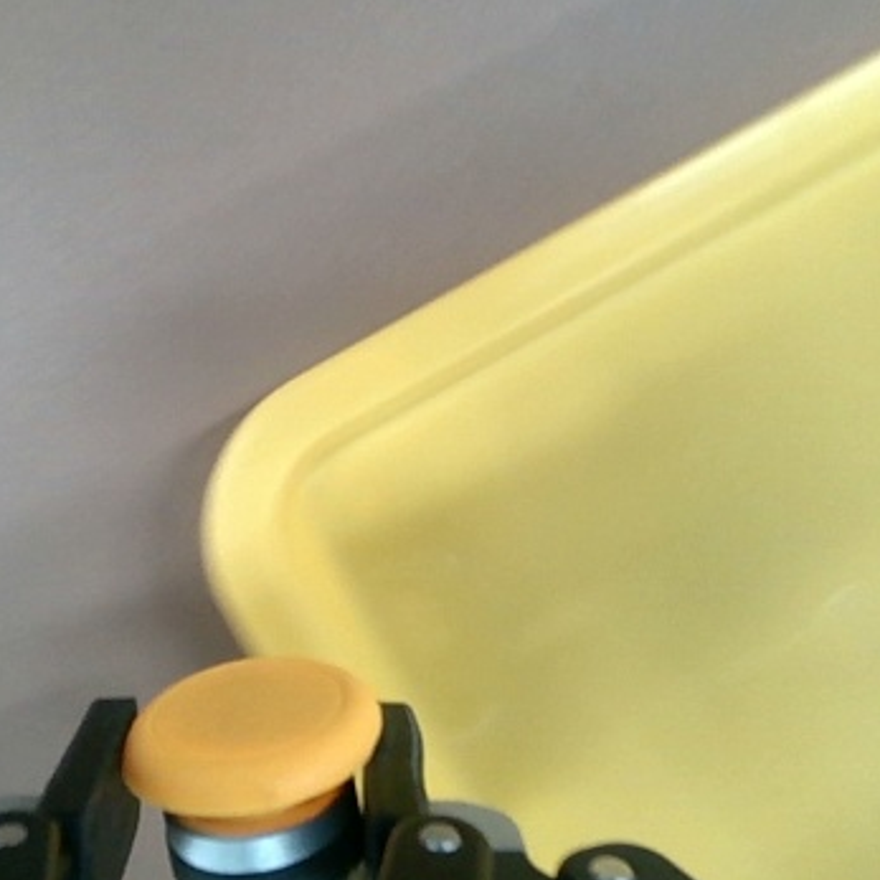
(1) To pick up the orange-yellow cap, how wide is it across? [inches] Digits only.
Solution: 1.4
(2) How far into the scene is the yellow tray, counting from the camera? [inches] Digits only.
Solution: 10.0
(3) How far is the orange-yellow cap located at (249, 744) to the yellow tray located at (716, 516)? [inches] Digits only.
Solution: 6.5
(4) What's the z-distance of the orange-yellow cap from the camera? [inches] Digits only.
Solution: 5.3
